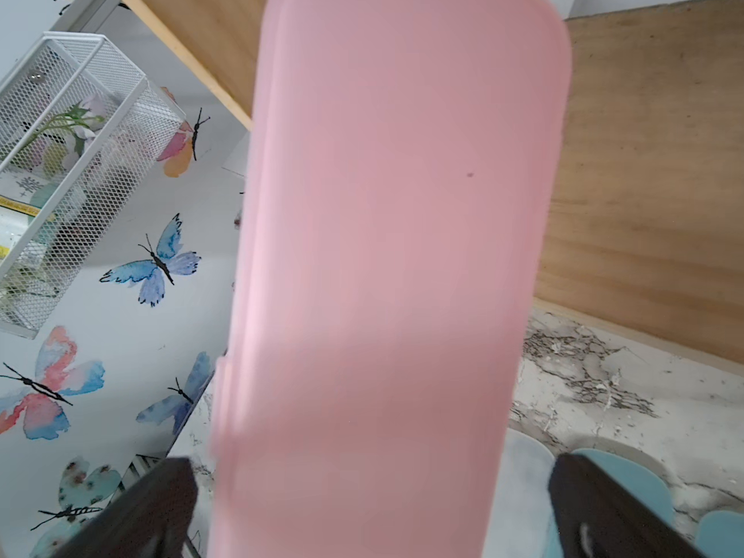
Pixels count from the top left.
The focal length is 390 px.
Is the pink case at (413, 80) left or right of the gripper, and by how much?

1.0cm to the right.

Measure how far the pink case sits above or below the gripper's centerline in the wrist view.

8.4cm up.

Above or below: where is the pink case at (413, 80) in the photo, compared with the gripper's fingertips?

Above.

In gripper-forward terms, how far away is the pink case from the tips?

2.1cm.

